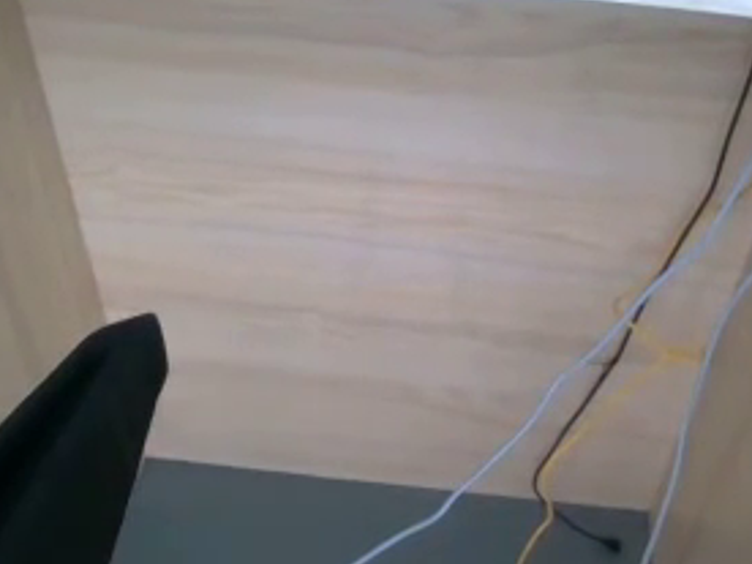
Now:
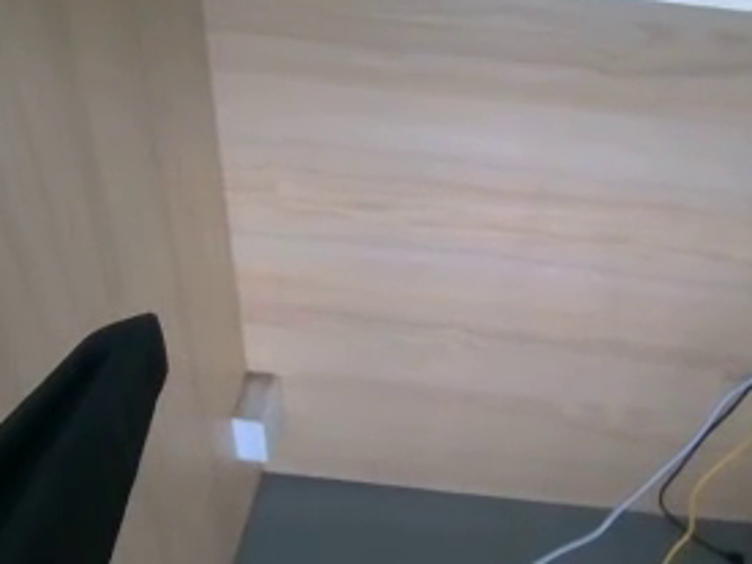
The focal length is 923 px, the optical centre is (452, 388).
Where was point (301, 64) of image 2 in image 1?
[119, 47]
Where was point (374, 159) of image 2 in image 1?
[205, 142]
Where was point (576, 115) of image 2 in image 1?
[393, 97]
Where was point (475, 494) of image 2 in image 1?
[357, 480]
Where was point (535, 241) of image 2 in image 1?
[374, 224]
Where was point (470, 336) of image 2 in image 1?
[326, 320]
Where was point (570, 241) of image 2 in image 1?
[408, 223]
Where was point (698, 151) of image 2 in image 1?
[518, 132]
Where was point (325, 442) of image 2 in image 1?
[204, 427]
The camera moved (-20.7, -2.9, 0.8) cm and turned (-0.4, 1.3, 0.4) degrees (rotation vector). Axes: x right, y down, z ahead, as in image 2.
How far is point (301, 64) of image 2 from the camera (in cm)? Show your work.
In image 1: (119, 47)
Lens distortion: small
Corrected for the turn = (119, 47) rotated by (0.4, -1.3, -0.4) degrees = (92, 39)
Parallax in x = 92 - 301 = -209 px
Pixels from centre = 92 - 452 = -360 px
Depth = (focal length * move right - pixels from centre * move ahead) / parallax = (923 * (-20.7) - (-360) * 0.8) / (-209) = (-19106.1 - (-288)) / (-209) = -18818.1 / (-209) = 90.0 cm
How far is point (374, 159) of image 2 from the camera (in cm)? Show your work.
In image 1: (205, 142)
Lens distortion: small
Corrected for the turn = (205, 142) rotated by (0.4, -1.3, -0.4) degrees = (180, 135)
Parallax in x = 180 - 374 = -194 px
Pixels from centre = 180 - 452 = -272 px
Depth = (focal length * move right - pixels from centre * move ahead) / parallax = (923 * (-20.7) - (-272) * 0.8) / (-194) = (-19106.1 - (-217.6)) / (-194) = -18888.5 / (-194) = 97.4 cm
